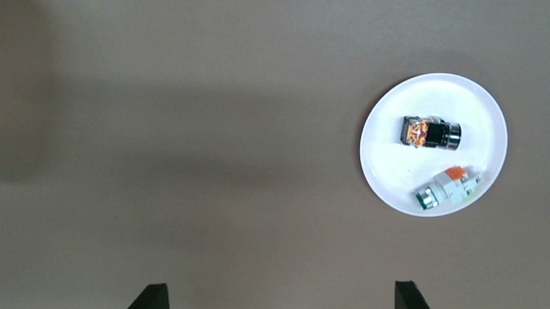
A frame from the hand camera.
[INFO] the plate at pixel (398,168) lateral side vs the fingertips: Right.
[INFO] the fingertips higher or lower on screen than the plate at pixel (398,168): Lower.
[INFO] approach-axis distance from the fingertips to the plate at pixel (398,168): 33.7cm.
